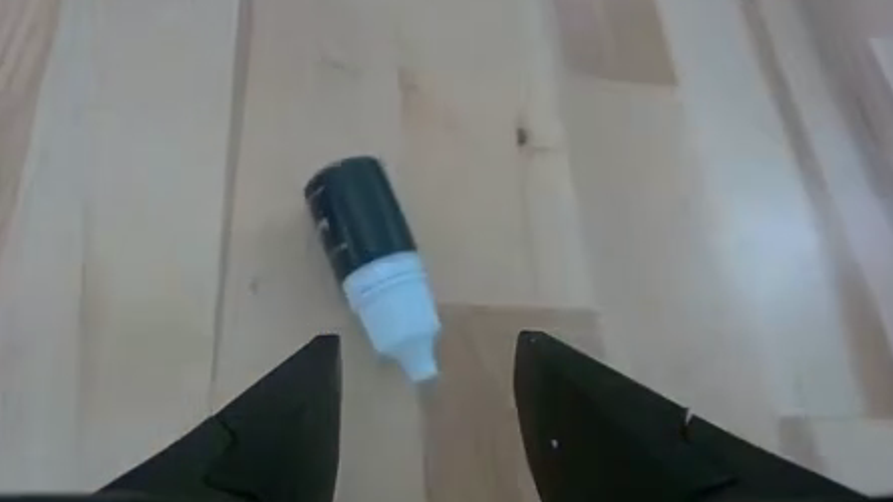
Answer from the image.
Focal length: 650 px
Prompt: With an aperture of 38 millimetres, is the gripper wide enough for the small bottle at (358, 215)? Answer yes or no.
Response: yes

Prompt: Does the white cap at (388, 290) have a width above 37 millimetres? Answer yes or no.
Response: no

